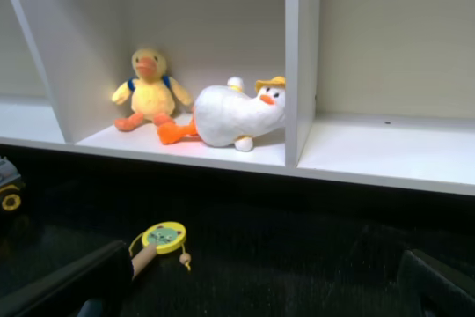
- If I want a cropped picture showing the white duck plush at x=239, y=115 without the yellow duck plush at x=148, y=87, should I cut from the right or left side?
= left
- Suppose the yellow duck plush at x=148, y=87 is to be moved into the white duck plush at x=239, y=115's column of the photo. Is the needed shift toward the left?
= no
